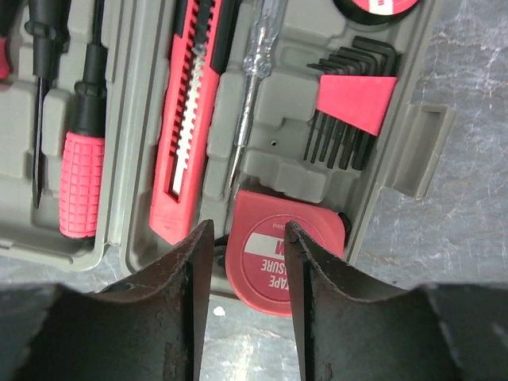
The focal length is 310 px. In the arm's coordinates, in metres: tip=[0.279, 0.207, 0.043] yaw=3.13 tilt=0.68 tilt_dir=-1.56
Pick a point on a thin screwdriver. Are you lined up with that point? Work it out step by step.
Thin screwdriver: pixel (46, 24)
Going straight down, the gripper lands at: (248, 227)
Gap right in the image ≈ -0.091 m
Gap up in the image ≈ 0.094 m
Image right, in the arm's axes = (cos(yaw), sin(yaw)) = (cos(3.13), sin(3.13)) = (-1.000, 0.012)
Image up, in the arm's axes = (-sin(yaw), cos(yaw)) = (-0.012, -1.000)
Move = gap right · image right + gap up · image up = -0.091 · (-1.000, 0.012) + 0.094 · (-0.012, -1.000) = (0.090, -0.095) m
New position = tip + move = (0.279, 0.207) + (0.090, -0.095) = (0.369, 0.112) m
Distance to move = √(0.090² + (-0.095)²) = 0.131 m
Lined up (within 0.02 m)? 0.131 ≥ 0.02, so no
